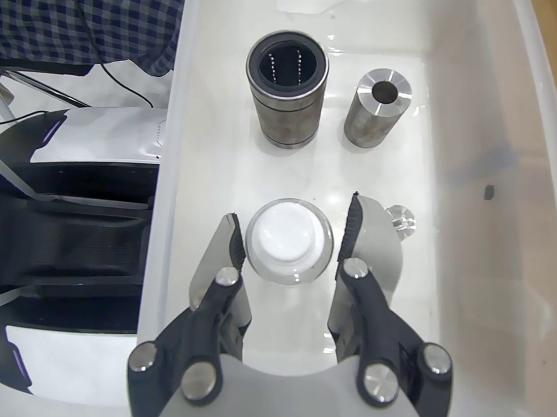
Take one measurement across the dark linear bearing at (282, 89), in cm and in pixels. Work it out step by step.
Physical size ≈ 4.7 cm
Edges: (253, 98), (326, 78)
Apparent size = √((326 − 253)² + (98 − 78)²) = 76 px
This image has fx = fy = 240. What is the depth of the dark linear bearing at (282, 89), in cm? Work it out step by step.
Depth = focal length × physical size / apparent size = 240 × 4.7 / 76 = 14.8 cm
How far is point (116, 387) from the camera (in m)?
0.400
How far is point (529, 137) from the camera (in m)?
0.120
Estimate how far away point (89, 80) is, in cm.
58.6
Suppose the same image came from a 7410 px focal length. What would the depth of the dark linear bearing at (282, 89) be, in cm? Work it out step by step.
Depth = focal length × physical size / apparent size = 7410 × 4.7 / 76 = 458.2 cm
